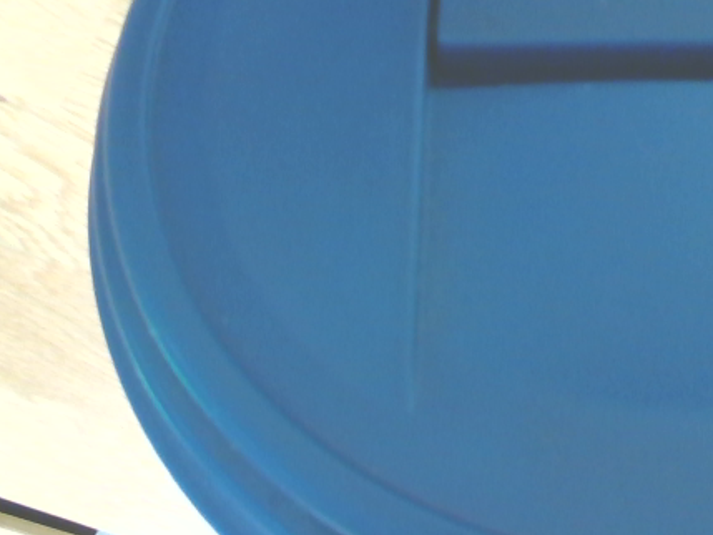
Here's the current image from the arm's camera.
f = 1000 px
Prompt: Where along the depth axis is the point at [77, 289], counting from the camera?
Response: 37.7 cm

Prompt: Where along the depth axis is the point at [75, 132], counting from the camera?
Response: 34.9 cm

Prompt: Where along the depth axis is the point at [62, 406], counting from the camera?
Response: 39.9 cm

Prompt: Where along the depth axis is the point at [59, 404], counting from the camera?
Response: 39.8 cm

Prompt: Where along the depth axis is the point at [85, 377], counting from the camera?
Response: 39.5 cm

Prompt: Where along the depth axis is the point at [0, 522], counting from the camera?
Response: 57.5 cm

